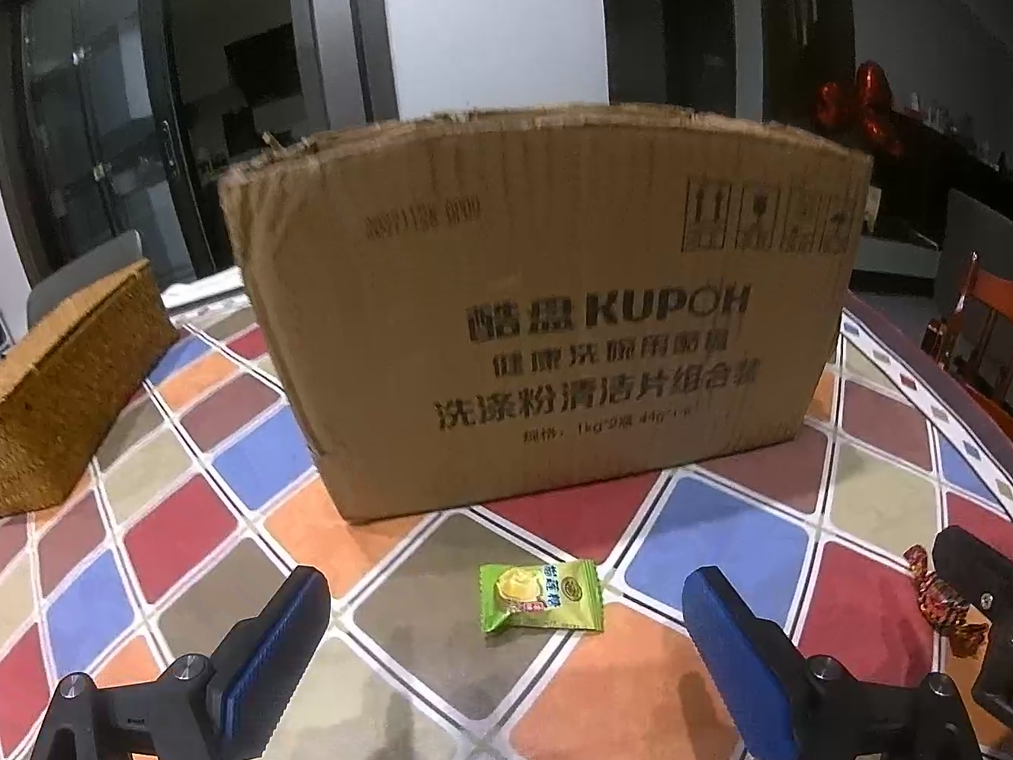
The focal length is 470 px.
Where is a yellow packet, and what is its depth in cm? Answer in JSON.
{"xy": [550, 595], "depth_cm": 15.6}
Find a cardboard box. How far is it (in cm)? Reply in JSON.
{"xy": [538, 299], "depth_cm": 14.1}
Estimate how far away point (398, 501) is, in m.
0.19
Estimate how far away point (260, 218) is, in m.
0.11
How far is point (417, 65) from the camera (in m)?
0.94
